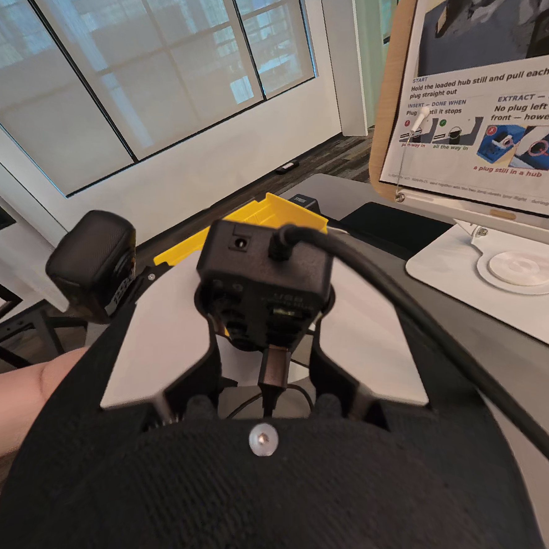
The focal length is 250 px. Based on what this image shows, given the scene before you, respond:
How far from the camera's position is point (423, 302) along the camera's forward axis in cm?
35.2

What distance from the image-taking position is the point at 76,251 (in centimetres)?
11.8

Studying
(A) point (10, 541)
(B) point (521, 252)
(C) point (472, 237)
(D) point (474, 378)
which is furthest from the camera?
(C) point (472, 237)

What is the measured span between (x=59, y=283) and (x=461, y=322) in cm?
39.2

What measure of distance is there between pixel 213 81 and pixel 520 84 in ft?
9.673

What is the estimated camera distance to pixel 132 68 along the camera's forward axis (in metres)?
2.068

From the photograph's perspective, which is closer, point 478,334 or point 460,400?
point 460,400

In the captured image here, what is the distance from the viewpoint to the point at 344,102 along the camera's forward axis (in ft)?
9.749

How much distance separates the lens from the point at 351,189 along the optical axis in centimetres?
64.6

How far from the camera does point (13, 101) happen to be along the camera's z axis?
5.951 ft

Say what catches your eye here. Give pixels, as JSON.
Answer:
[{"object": "thick hub cord", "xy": [390, 293]}]

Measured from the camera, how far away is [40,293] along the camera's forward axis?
6.921 feet

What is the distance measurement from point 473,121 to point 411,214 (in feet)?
0.893

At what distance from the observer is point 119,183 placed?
2.322 metres

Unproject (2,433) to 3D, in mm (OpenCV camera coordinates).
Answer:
(-320, 186, 293)

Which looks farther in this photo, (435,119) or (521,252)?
(521,252)

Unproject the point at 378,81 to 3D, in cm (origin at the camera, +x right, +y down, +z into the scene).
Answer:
(120.4, -225.9, 285.2)

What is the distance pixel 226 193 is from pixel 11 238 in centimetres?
192.4
